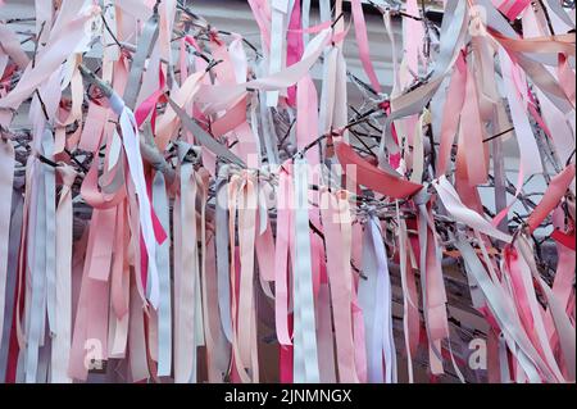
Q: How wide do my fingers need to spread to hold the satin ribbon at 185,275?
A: Roughly 0.03 m.
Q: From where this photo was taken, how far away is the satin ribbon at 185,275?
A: About 1.81 m.
